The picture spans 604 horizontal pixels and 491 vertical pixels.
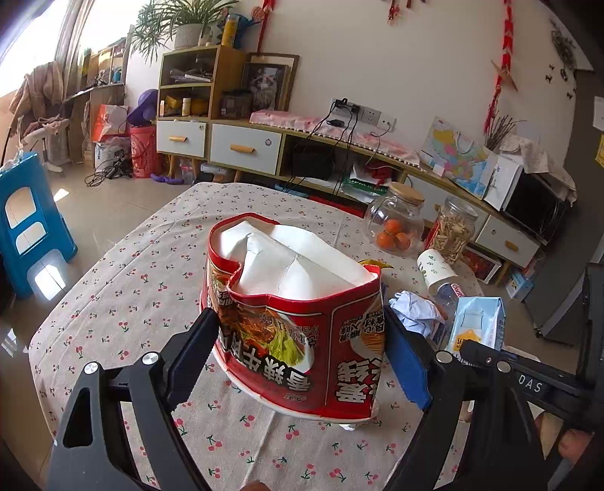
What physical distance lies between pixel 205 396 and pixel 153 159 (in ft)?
4.844

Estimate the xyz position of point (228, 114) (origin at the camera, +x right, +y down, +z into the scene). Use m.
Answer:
(-0.347, -0.681, 0.994)

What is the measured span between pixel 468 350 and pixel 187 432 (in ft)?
0.877

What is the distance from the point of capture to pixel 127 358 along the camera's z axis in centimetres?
18.9

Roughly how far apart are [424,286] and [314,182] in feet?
2.419

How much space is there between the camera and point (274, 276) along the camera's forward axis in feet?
0.320

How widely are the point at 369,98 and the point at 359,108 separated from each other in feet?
0.268

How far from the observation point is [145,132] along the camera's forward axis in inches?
42.00

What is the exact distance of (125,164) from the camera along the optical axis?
1205 millimetres

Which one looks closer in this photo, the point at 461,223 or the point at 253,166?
the point at 461,223

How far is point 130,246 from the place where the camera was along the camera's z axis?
1.091 feet

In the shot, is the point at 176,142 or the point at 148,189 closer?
the point at 176,142

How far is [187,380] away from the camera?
0.071 m

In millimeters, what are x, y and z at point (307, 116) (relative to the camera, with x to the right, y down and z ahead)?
(50, -636, 985)

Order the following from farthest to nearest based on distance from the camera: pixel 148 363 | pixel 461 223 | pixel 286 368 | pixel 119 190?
1. pixel 119 190
2. pixel 461 223
3. pixel 286 368
4. pixel 148 363

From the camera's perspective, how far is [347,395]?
9.0cm

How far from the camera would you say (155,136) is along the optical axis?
1.098 meters

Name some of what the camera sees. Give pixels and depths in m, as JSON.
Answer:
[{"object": "crushed red instant noodle cup", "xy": [293, 321], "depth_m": 0.085}, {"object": "worktop", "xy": [124, 302], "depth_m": 0.246}]
